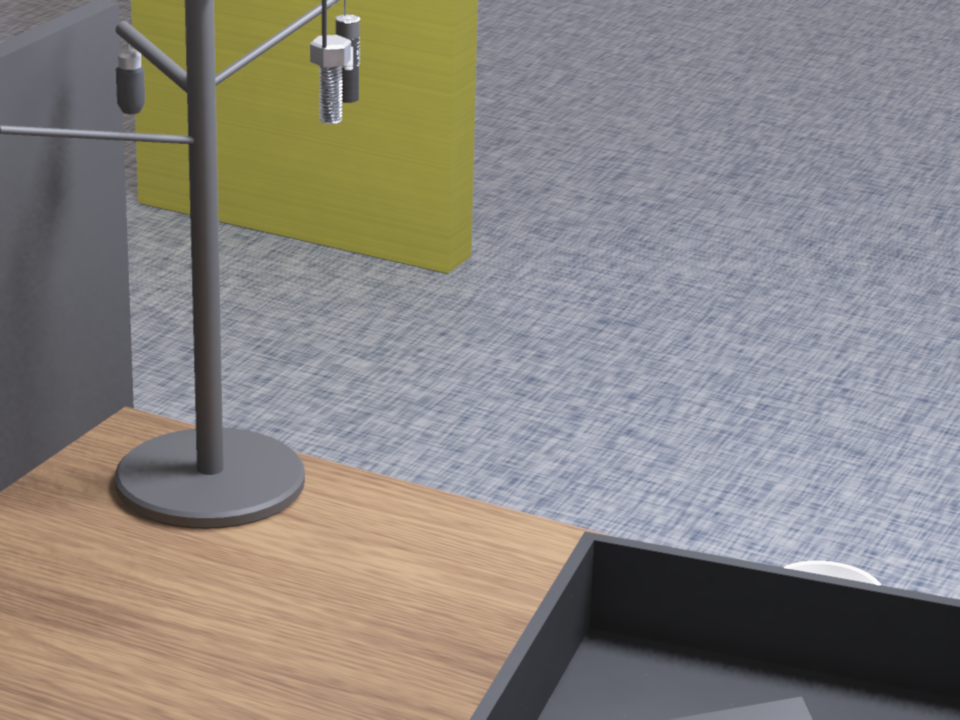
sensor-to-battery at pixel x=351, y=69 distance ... 1.96 meters.
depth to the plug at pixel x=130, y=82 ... 1.93 meters.
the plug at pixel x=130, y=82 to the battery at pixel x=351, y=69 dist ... 0.17 meters.
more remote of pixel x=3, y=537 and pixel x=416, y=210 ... Pixel x=416, y=210.
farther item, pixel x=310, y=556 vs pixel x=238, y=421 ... Pixel x=238, y=421.
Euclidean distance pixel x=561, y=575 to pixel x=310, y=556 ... 0.25 meters.
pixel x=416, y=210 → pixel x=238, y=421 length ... 0.60 meters.
